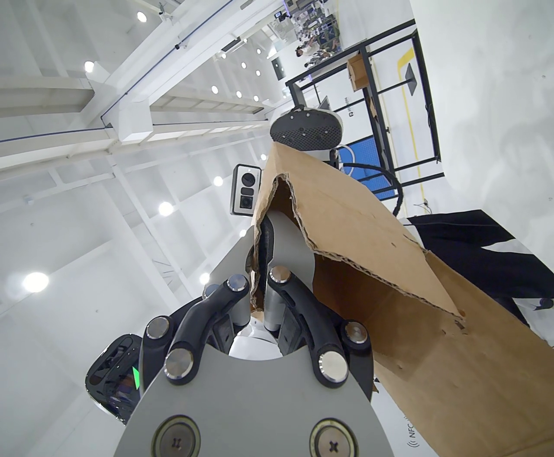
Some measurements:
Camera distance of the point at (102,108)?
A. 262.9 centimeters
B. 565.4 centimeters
A.
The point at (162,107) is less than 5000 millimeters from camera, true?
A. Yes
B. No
A.
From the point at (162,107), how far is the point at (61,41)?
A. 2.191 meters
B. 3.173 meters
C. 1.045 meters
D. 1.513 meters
D.
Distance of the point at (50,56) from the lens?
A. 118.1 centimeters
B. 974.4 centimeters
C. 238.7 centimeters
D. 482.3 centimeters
C.
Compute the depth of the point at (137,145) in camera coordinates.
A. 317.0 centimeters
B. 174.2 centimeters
A.
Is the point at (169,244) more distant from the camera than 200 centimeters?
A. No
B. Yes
B.
